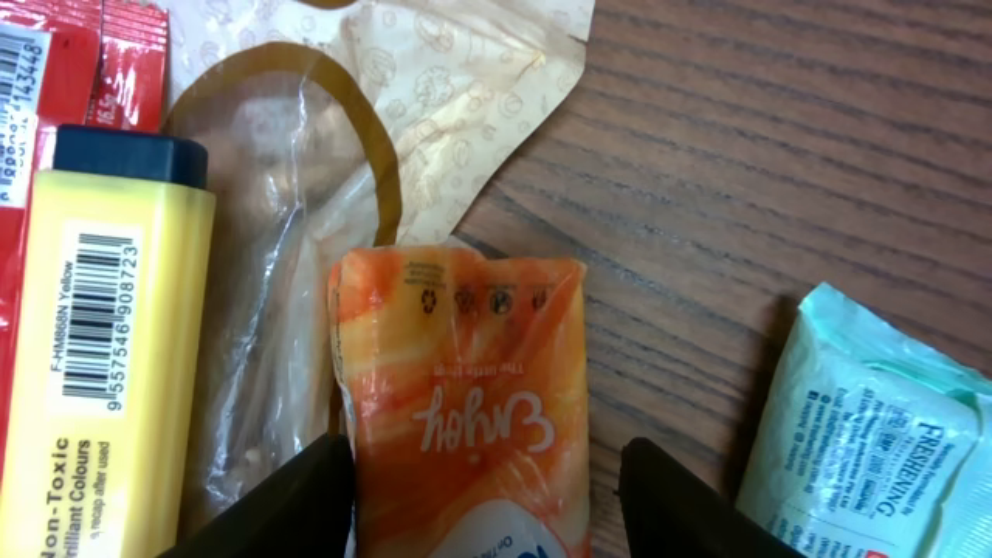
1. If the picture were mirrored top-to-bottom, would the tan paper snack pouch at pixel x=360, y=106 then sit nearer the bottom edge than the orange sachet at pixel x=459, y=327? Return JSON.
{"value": "yes"}
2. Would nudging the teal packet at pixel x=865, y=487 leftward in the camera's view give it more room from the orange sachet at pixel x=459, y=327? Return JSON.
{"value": "no"}
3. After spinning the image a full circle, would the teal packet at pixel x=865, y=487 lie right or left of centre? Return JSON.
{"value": "right"}
